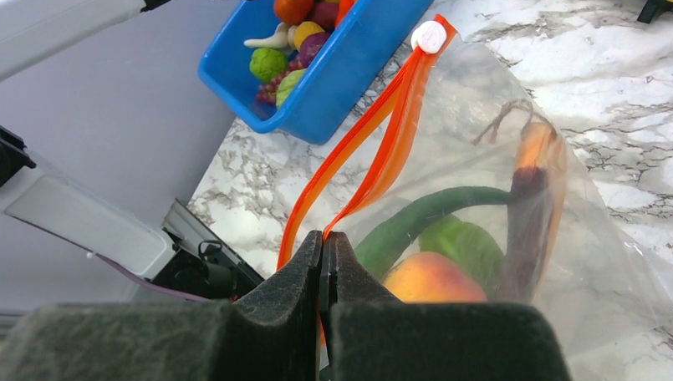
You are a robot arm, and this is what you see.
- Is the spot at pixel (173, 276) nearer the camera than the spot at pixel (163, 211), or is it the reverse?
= spot at pixel (173, 276)
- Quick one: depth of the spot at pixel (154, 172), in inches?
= 29
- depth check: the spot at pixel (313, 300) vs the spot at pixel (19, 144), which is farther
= spot at pixel (19, 144)
